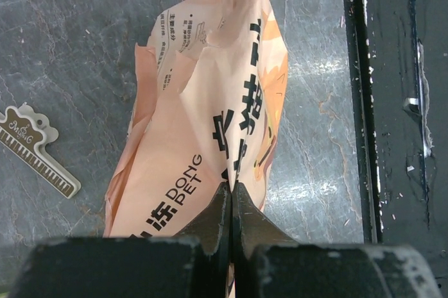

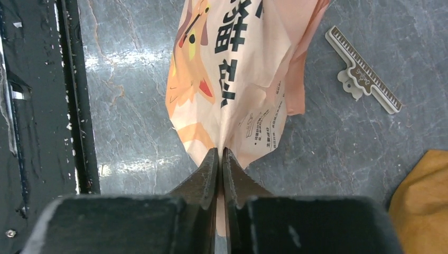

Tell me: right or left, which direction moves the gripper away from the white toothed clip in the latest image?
Left

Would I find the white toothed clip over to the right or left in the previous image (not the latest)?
Left

